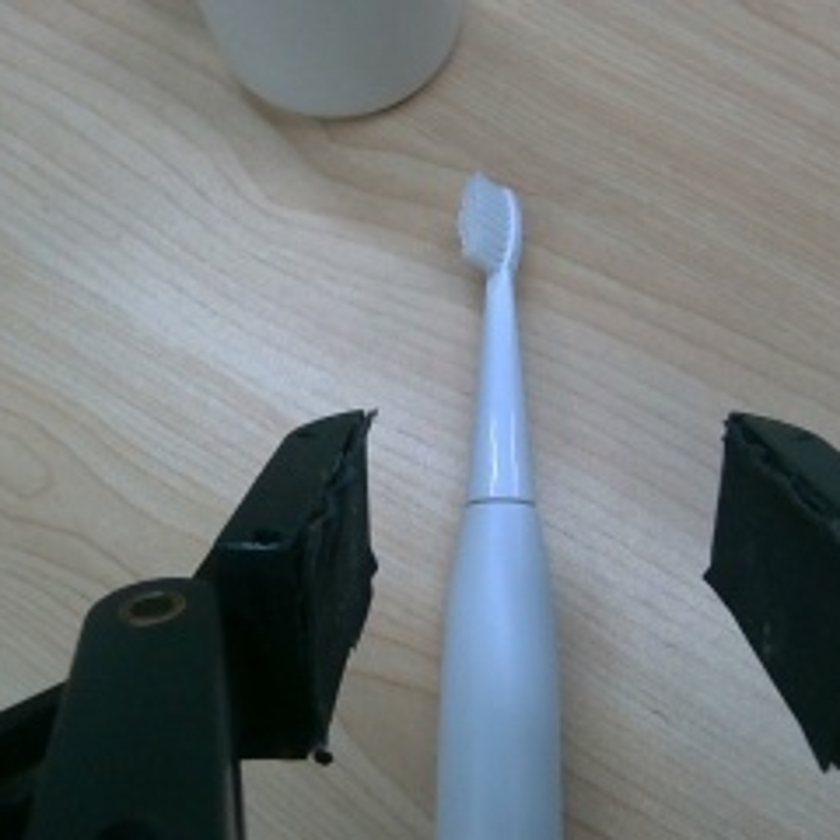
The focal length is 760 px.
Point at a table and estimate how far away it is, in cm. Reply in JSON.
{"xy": [1, 316], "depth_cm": 19.7}
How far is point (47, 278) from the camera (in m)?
0.200
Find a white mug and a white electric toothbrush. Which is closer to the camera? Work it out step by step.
White mug: at (334, 43), depth ~ 18.7 cm
White electric toothbrush: at (498, 579), depth ~ 15.4 cm
Comparison: 15.4 < 18.7
Closer: white electric toothbrush
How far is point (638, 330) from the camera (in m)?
0.193
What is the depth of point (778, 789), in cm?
16.1
